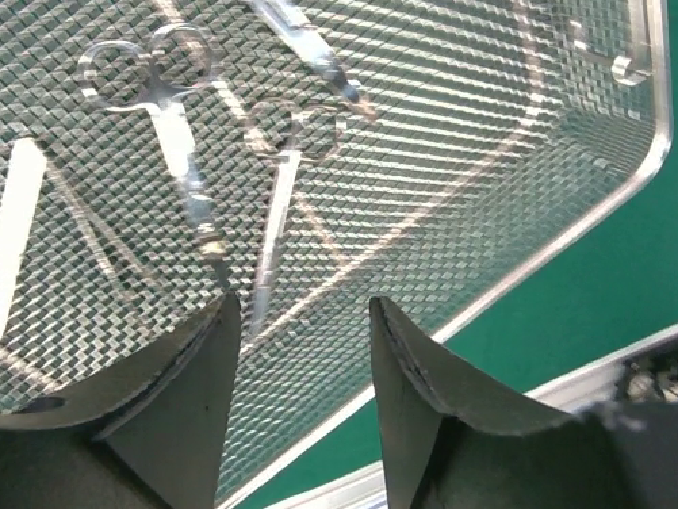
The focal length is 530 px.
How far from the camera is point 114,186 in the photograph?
22.5cm

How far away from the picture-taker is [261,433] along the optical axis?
0.914 feet

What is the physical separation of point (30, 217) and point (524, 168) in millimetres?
261

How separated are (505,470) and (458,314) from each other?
233 mm

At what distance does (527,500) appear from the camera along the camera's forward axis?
0.149 feet

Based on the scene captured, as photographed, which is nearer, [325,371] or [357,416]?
[325,371]

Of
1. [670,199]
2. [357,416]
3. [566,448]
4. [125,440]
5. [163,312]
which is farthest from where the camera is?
[670,199]

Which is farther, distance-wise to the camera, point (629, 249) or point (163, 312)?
point (629, 249)

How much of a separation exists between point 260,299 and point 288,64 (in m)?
0.125

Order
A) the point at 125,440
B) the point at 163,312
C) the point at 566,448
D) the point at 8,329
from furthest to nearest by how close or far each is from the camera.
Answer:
the point at 163,312 > the point at 8,329 > the point at 125,440 > the point at 566,448

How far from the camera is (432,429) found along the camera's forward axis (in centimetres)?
6.7

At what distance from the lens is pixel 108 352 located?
0.264 m

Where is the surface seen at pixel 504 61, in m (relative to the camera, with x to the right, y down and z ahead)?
(0.089, -0.104, 0.287)

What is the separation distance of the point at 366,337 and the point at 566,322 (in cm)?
23.4

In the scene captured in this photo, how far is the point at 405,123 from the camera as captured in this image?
0.911 feet

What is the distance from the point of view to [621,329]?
1.620 ft

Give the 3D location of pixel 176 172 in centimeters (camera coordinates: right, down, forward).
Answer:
(-7.2, -3.6, 23.4)

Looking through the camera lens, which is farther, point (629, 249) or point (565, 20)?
point (629, 249)

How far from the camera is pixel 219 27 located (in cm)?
21.4

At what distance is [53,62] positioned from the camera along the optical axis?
193 mm

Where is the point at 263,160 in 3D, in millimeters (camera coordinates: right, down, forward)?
(-36, -45, 252)

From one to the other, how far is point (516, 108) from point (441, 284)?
11.2 centimetres

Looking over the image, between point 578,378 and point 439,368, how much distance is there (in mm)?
475
